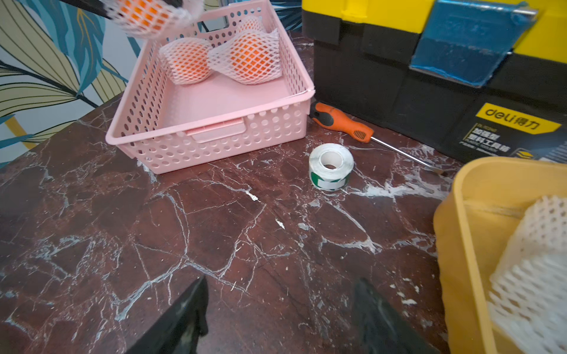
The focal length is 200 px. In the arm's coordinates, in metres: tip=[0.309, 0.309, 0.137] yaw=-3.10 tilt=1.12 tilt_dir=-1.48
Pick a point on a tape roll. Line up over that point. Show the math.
Tape roll: pixel (333, 155)
Going straight down, the gripper lands at: (290, 313)
Error right in the image ≈ 0.061 m
Error up in the image ≈ 0.157 m
Image right, in the arm's axes = (cos(yaw), sin(yaw)) = (cos(-3.10), sin(-3.10)) = (-0.999, -0.042)
Image up, in the arm's axes = (-sin(yaw), cos(yaw)) = (0.042, -0.999)
Move = error right × image right + error up × image up = 0.061 × (-0.999, -0.042) + 0.157 × (0.042, -0.999) = (-0.054, -0.159) m
Target = tip + move = (0.309, 0.309) + (-0.054, -0.159) = (0.255, 0.150) m
Distance to move = √((-0.054)² + (-0.159)²) = 0.168 m
Already lined up (within 0.02 m)? 0.168 ≥ 0.02, so no
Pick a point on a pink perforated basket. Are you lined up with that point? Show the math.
Pink perforated basket: pixel (178, 127)
Going straight down, the gripper lands at: (290, 313)
Error right in the image ≈ -0.122 m
Error up in the image ≈ 0.162 m
Image right, in the arm's axes = (cos(yaw), sin(yaw)) = (cos(-3.10), sin(-3.10)) = (-0.999, -0.042)
Image up, in the arm's axes = (-sin(yaw), cos(yaw)) = (0.042, -0.999)
Move = error right × image right + error up × image up = -0.122 × (-0.999, -0.042) + 0.162 × (0.042, -0.999) = (0.129, -0.157) m
Target = tip + move = (0.309, 0.309) + (0.129, -0.157) = (0.438, 0.152) m
Distance to move = √(0.129² + (-0.157)²) = 0.203 m
Lined up (within 0.02 m)? 0.203 ≥ 0.02, so no
